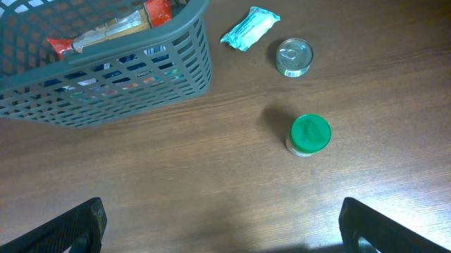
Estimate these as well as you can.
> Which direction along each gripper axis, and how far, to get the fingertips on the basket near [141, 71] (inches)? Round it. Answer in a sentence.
Travel 4 in to the left, 0 in up and 10 in forward.
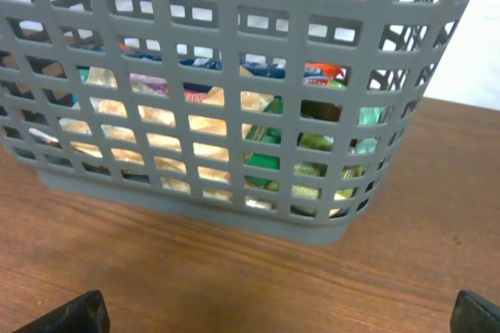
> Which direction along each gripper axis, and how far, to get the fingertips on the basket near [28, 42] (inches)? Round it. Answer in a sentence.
Travel 6 in to the left, 3 in up and 6 in forward.
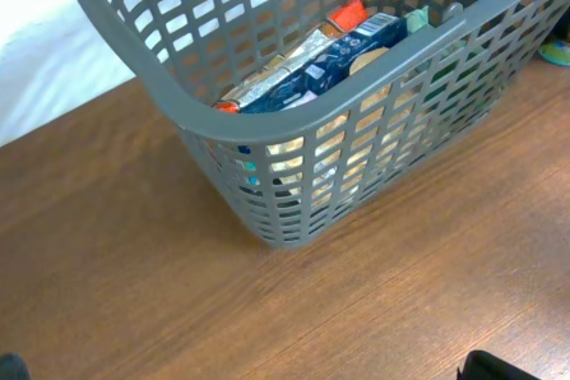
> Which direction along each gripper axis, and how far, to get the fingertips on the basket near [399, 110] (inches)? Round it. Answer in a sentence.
Travel 4 in to the right, 1 in up and 10 in forward.
